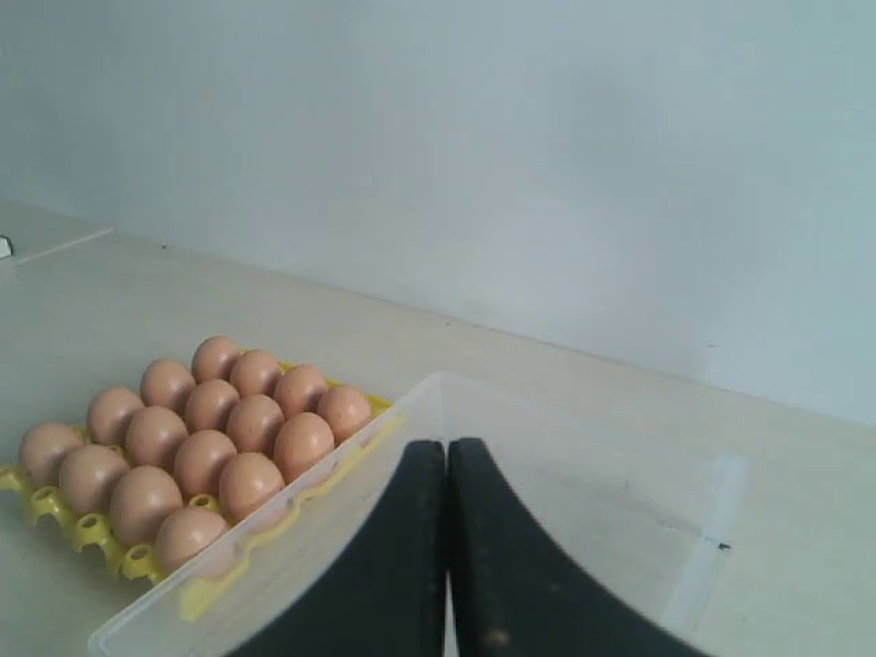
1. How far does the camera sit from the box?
470 millimetres
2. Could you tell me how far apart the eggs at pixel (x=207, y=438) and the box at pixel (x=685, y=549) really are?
336 millimetres
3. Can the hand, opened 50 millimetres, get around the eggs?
yes
